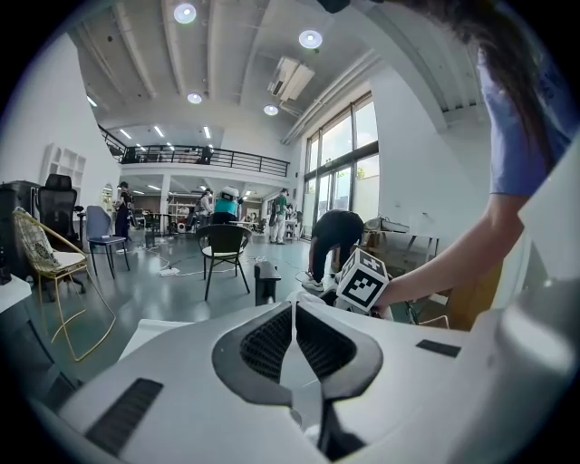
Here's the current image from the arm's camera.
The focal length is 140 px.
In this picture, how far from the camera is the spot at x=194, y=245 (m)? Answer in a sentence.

The camera sees the spot at x=194, y=245 at a depth of 2.894 m.

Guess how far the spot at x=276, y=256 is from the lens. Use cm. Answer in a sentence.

The spot at x=276, y=256 lies at roughly 273.5 cm from the camera.

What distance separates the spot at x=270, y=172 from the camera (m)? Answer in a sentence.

The spot at x=270, y=172 is at a depth of 5.711 m.

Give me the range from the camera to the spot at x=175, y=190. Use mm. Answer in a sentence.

Seen from the camera, the spot at x=175, y=190 lies at a depth of 5185 mm.

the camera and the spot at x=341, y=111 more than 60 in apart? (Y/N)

Y

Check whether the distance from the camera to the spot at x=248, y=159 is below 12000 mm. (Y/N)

Y

